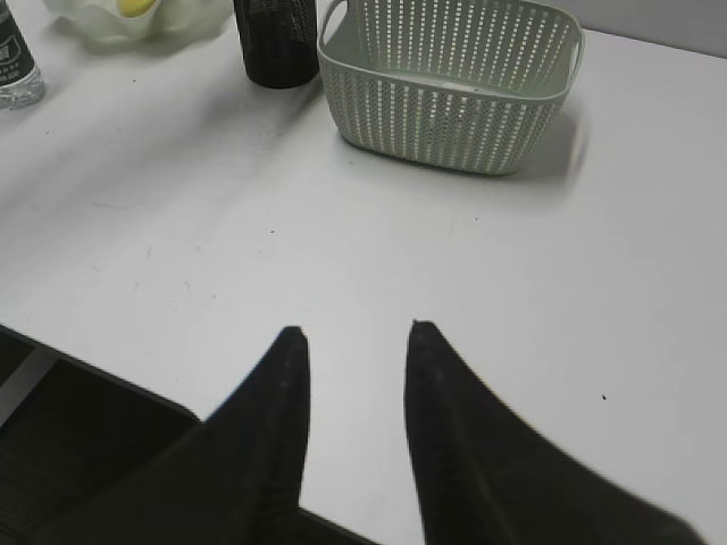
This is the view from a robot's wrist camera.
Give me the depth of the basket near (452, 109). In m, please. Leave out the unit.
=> 0.421
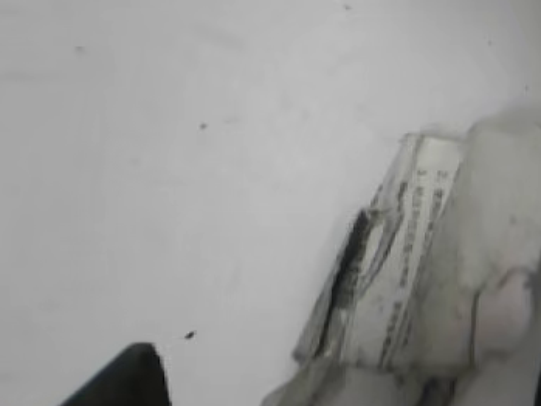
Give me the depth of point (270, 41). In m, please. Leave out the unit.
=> 0.182
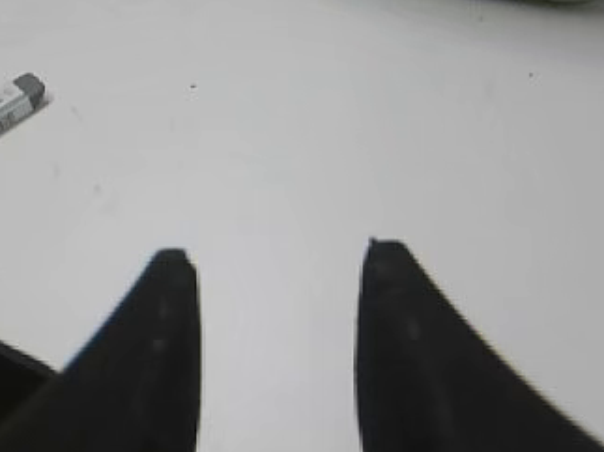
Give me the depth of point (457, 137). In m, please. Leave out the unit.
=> 0.420
